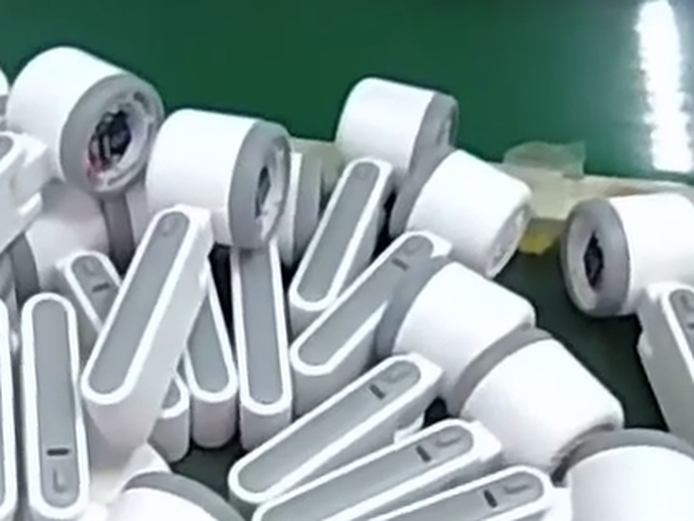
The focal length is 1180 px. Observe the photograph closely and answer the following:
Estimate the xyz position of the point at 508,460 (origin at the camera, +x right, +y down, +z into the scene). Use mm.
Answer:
(67, 84, 498)

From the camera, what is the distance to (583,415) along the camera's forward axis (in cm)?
50.4

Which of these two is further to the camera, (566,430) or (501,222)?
(501,222)

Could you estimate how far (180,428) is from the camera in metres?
0.517

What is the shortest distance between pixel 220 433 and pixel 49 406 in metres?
0.094

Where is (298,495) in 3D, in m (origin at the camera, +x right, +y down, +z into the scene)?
(-0.019, 0.094, 0.468)

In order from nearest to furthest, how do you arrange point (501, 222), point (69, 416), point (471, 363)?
point (69, 416)
point (471, 363)
point (501, 222)

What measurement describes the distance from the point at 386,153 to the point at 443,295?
10.7 cm

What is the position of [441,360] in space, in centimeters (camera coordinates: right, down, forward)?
(4.2, 4.4, 52.6)

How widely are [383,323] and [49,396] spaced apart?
0.518ft

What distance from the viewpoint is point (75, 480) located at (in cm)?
44.2

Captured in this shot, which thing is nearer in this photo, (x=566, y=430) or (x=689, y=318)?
(x=566, y=430)

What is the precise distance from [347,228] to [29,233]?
6.06 inches

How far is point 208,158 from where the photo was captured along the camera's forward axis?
53.1 centimetres

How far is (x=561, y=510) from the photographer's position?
480 millimetres

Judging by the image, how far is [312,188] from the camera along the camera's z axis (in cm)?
59.8

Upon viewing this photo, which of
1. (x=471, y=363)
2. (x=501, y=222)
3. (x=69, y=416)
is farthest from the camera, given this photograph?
(x=501, y=222)

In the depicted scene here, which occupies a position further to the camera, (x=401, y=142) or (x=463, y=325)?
(x=401, y=142)

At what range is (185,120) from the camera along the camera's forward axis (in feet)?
1.771

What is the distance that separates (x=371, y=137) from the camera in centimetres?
62.4

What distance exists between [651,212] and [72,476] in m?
0.308

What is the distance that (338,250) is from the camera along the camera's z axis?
1.876 ft

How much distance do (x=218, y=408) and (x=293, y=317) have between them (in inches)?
2.47
